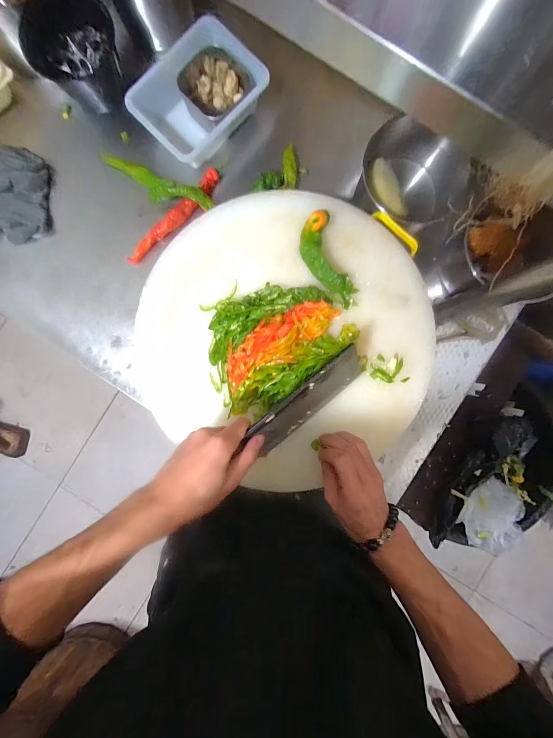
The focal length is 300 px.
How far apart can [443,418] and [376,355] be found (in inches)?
8.88

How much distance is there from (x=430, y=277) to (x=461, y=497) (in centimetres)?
50.6

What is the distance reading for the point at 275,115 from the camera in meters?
0.564

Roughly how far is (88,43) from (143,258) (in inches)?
14.08

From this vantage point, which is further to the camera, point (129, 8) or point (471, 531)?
point (471, 531)

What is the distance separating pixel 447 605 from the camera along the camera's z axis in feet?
1.046

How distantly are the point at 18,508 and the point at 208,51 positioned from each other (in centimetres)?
174.4

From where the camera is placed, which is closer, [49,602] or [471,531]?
[49,602]

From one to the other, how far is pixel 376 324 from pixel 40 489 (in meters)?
1.605

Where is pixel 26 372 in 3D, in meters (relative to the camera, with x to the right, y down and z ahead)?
(-1.132, 0.015, 1.342)

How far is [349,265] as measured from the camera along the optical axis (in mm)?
420

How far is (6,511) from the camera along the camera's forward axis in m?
1.313

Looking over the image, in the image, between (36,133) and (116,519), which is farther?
(36,133)

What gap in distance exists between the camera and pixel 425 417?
532mm

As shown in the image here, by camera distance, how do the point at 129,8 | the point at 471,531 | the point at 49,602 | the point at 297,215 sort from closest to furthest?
the point at 49,602 → the point at 297,215 → the point at 129,8 → the point at 471,531

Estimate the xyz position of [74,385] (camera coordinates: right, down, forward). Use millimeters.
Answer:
(-915, 73, 1343)

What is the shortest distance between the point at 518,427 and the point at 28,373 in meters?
1.819

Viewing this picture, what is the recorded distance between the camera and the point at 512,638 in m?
1.317

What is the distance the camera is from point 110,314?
1.744ft

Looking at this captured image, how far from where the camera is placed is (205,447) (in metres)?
0.297

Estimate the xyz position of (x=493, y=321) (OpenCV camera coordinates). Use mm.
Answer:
(391, -85, 534)

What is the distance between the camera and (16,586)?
0.239 meters

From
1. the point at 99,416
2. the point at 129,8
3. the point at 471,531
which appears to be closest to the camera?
the point at 129,8
